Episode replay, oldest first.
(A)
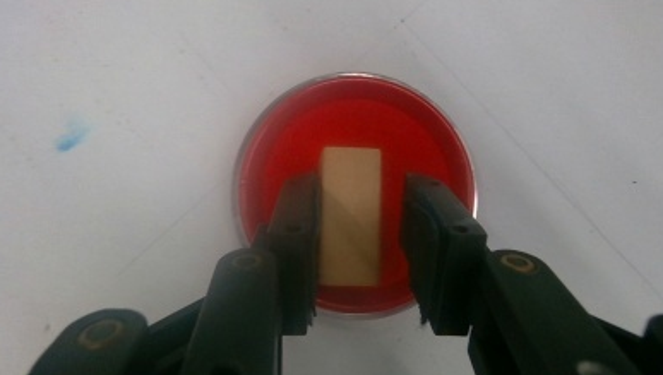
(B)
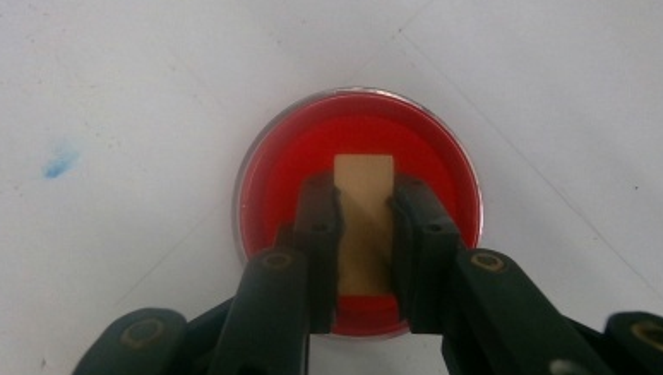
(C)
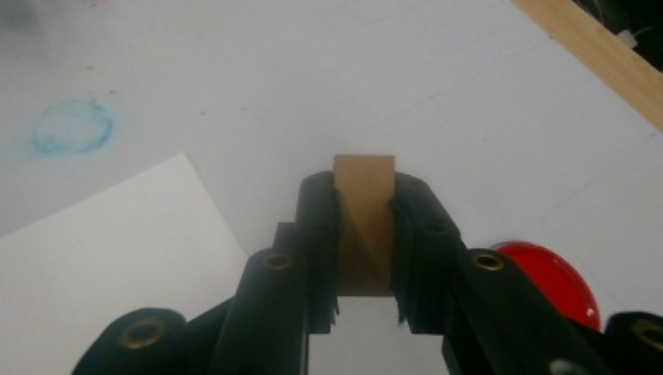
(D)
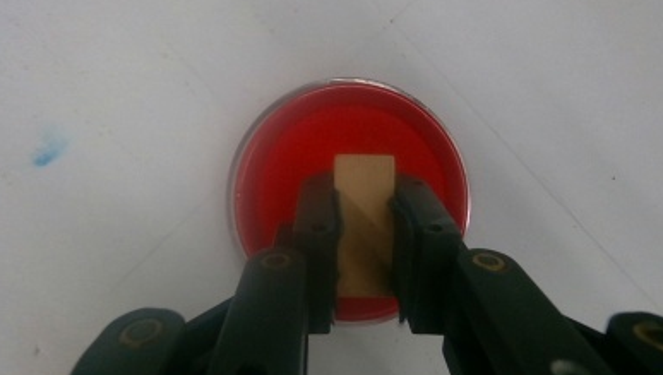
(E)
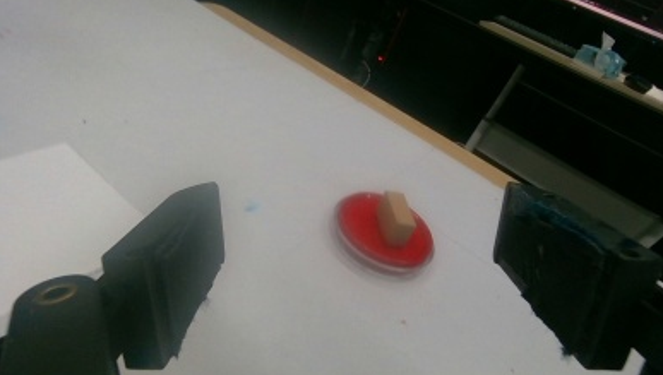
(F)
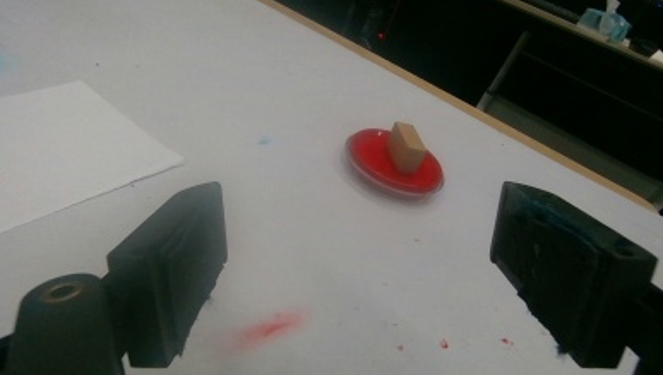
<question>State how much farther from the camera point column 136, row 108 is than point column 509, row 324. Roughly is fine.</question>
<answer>Looks like 5 cm.</answer>
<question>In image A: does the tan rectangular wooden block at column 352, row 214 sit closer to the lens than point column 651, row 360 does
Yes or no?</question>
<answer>No.</answer>
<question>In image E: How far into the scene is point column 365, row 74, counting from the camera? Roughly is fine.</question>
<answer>About 194 cm from the camera.</answer>
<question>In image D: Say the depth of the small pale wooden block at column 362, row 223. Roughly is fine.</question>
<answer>Estimated at 9 cm.</answer>
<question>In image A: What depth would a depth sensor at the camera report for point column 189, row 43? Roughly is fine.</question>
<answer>Maybe 14 cm.</answer>
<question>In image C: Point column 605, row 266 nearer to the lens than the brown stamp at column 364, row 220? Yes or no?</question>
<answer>No.</answer>
